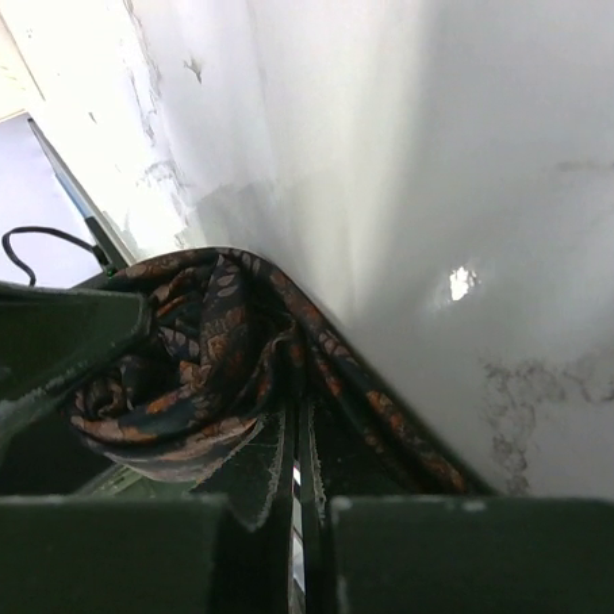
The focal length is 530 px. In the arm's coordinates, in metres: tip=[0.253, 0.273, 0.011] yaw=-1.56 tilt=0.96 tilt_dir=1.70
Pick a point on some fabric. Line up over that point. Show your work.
Fabric: pixel (238, 341)
Where the gripper would land: (300, 399)
Gap right in the picture ≈ -0.013 m
Gap up in the picture ≈ 0.023 m
Picture right, in the arm's axes = (cos(yaw), sin(yaw)) = (cos(-1.56), sin(-1.56)) = (0.011, -1.000)
Picture up, in the arm's axes = (-sin(yaw), cos(yaw)) = (1.000, 0.011)
Move = gap right × picture right + gap up × picture up = -0.013 × (0.011, -1.000) + 0.023 × (1.000, 0.011) = (0.023, 0.013) m
Target = tip + move = (0.253, 0.273) + (0.023, 0.013) = (0.276, 0.286) m
Length of the move = √(0.023² + 0.013²) = 0.026 m
Lined up to begin with (within 0.02 m)? 0.026 ≥ 0.02, so no
